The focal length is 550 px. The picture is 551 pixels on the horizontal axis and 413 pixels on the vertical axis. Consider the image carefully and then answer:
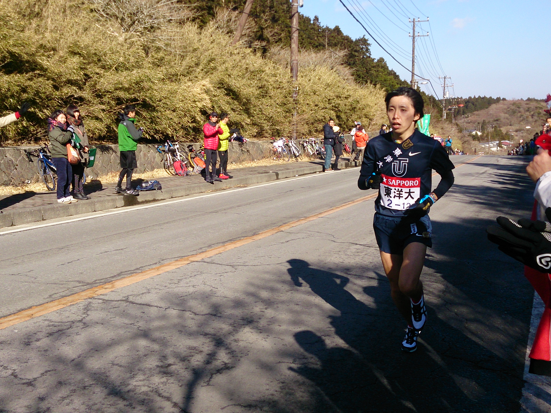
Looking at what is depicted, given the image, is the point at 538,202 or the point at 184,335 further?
the point at 184,335

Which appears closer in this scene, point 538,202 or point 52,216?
point 538,202

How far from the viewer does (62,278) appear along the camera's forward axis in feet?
19.6

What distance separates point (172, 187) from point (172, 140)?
592 cm

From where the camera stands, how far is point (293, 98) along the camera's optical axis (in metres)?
27.2

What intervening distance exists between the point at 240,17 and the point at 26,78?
21.6 meters

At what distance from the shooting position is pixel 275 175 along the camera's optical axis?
18.9 meters

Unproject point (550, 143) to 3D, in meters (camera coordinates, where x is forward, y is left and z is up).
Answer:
(2.84, -1.43, 0.33)

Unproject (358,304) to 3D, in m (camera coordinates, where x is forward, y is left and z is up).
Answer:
(5.11, -0.78, -0.92)

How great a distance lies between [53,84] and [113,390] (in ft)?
43.4

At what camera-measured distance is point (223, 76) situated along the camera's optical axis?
902 inches

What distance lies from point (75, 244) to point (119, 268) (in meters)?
1.83

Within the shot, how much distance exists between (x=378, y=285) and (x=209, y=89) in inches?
667

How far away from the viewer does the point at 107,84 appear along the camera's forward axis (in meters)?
15.8

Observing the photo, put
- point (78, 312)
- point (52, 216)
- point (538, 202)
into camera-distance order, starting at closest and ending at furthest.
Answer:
point (538, 202) < point (78, 312) < point (52, 216)

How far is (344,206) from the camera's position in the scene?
11.6 meters

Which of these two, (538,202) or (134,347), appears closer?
(538,202)

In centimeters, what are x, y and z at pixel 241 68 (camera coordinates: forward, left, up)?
(2559, 158, 650)

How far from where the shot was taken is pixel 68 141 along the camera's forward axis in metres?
11.2

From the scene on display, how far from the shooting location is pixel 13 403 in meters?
3.21

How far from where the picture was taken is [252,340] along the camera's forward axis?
419cm

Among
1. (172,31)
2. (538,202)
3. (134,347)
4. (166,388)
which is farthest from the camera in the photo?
(172,31)

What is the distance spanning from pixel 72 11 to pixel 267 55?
20.1m
